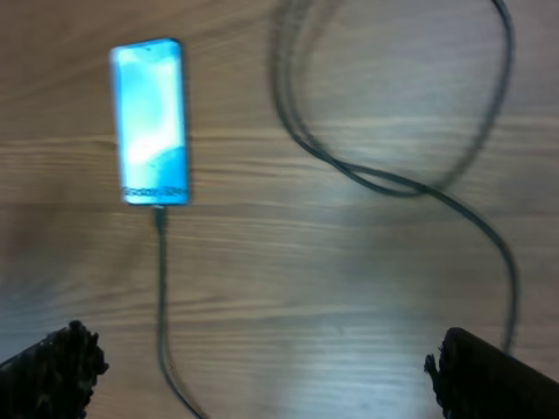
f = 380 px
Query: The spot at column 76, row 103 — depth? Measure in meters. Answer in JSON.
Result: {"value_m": 0.402}
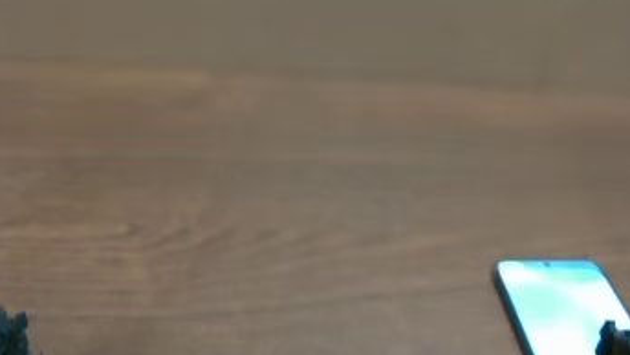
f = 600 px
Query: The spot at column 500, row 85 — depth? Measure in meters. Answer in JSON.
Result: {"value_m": 0.652}
